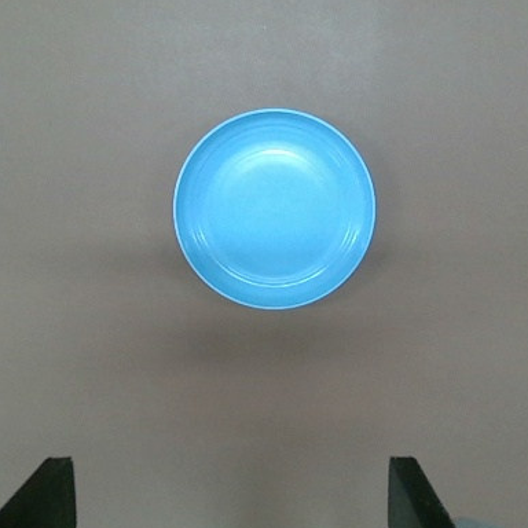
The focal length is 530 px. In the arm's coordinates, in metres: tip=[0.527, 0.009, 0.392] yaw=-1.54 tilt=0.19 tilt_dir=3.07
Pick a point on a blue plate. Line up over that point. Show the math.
Blue plate: at (275, 206)
Where the gripper would land: (263, 225)
Gap right in the picture ≈ 0.013 m
Gap up in the picture ≈ 0.019 m
Picture right, in the arm's axes = (cos(yaw), sin(yaw)) = (cos(-1.54), sin(-1.54)) = (0.031, -1.000)
Picture up, in the arm's axes = (-sin(yaw), cos(yaw)) = (1.000, 0.031)
Move = gap right × picture right + gap up × picture up = 0.013 × (0.031, -1.000) + 0.019 × (1.000, 0.031) = (0.019, -0.012) m
Target = tip + move = (0.527, 0.009) + (0.019, -0.012) = (0.546, -0.003) m
Distance to move = √(0.019² + (-0.012)²) = 0.022 m
Lined up before moving (within 0.02 m)? 0.022 ≥ 0.02, so no
